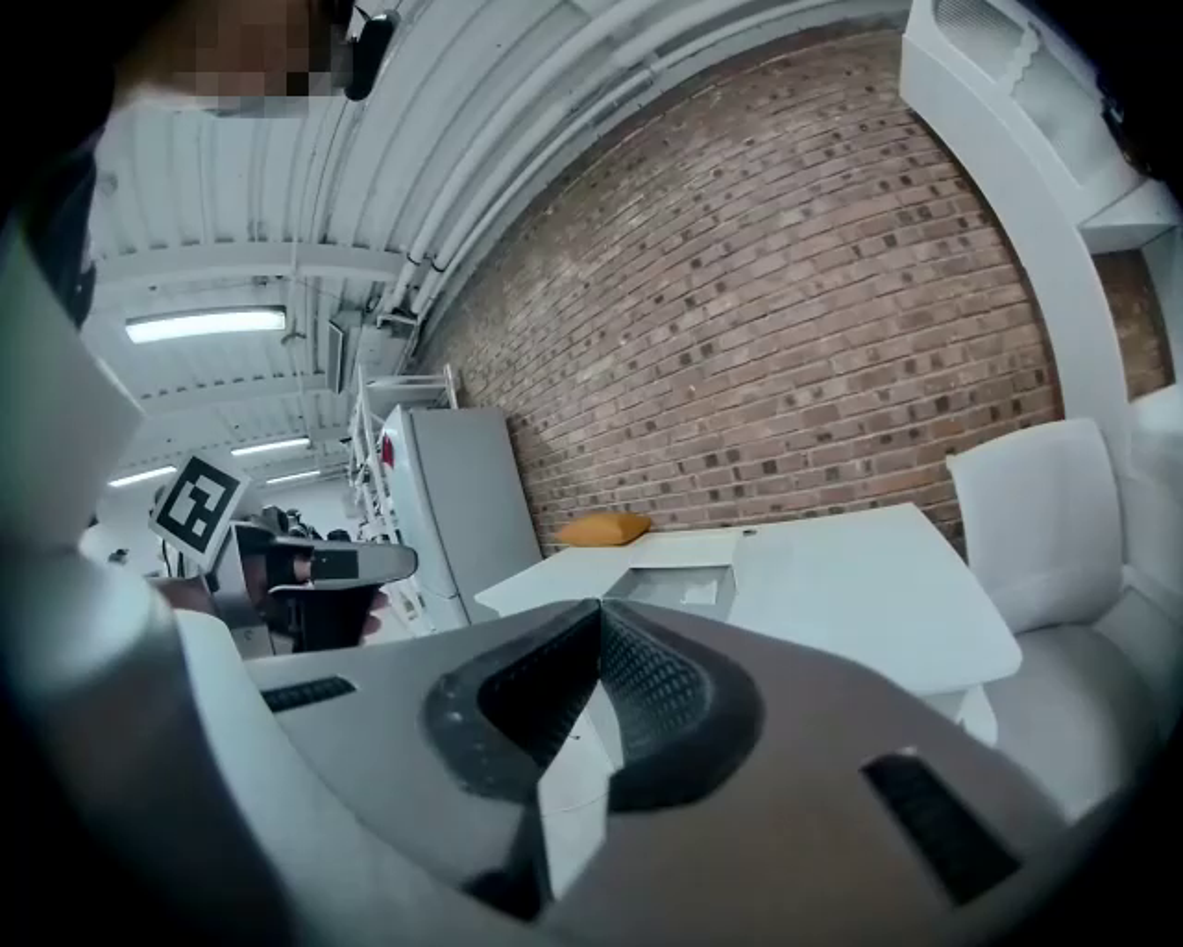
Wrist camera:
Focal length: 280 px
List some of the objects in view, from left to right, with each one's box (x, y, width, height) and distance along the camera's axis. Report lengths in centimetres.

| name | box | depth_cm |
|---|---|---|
| white refrigerator | [383, 407, 159, 224] | 118.0 |
| orange pillow | [556, 512, 96, 35] | 102.1 |
| gray open box | [604, 566, 132, 54] | 49.9 |

